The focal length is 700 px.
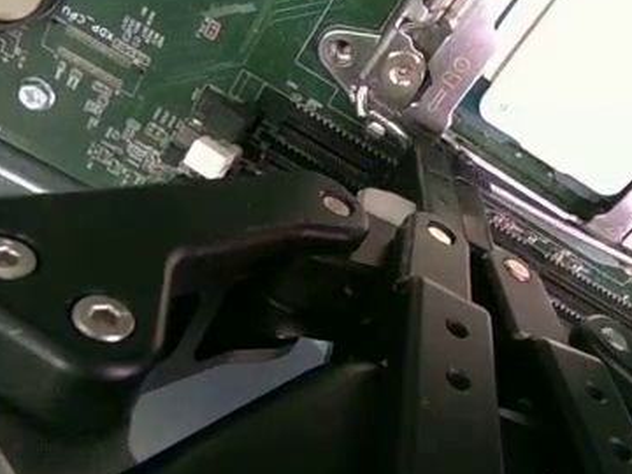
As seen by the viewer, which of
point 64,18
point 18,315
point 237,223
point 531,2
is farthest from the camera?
point 64,18

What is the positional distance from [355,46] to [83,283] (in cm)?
8.7

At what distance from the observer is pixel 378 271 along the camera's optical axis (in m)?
0.111

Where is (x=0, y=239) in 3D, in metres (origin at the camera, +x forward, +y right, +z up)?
(0.076, -0.033, 0.000)

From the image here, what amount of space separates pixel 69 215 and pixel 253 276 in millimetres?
30

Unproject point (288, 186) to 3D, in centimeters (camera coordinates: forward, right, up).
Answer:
(10.9, -0.4, 0.8)

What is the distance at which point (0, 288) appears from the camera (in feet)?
0.232

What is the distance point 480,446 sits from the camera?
0.238ft

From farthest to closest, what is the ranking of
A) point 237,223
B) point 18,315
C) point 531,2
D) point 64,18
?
point 64,18
point 531,2
point 237,223
point 18,315

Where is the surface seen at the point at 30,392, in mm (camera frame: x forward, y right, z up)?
(69, -27, -15)

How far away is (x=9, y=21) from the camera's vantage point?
147mm

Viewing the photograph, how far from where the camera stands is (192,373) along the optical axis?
0.098 meters

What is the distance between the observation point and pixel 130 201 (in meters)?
0.090

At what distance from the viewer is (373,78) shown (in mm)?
143

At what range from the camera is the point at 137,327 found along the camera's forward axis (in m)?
0.073

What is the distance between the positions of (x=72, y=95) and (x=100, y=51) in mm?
13

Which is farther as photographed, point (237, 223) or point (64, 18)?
point (64, 18)

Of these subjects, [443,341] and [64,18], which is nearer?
[443,341]

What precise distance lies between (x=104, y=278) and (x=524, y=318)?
64mm

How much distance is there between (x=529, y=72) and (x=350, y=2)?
0.127 ft

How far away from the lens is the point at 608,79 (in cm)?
13.2

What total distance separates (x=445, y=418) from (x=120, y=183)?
0.391 ft

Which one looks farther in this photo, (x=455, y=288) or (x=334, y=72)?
(x=334, y=72)
